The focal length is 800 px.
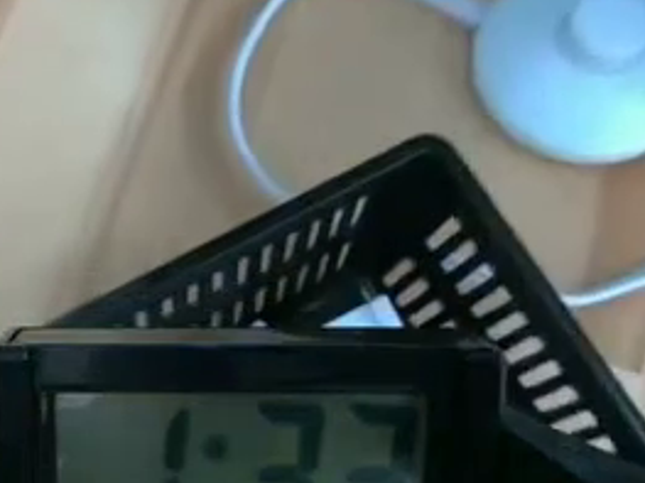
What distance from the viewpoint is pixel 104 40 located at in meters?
0.250

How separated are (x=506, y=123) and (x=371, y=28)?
0.053m

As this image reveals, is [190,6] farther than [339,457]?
Yes

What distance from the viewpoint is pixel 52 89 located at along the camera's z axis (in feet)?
0.789

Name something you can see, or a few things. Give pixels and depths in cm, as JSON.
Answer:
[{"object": "black bin", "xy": [474, 270], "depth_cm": 20.1}, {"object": "small digital clock", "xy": [241, 476], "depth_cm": 9.2}]

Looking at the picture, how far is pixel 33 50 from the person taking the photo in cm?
24.3

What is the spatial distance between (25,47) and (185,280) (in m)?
0.114

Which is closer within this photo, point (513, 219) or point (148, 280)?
point (148, 280)

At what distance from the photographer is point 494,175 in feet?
0.867

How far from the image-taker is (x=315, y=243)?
0.200 meters

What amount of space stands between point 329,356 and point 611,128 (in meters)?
0.191

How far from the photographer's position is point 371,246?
0.215 m

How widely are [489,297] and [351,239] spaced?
0.036 metres

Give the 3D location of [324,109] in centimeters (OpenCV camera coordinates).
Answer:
(-0.1, -4.1, 26.0)

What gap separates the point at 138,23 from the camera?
0.837ft

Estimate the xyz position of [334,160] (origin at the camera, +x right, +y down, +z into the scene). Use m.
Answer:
(0.003, -0.025, 0.255)

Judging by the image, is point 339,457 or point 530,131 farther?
point 530,131

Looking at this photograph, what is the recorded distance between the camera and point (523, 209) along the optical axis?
0.858 ft
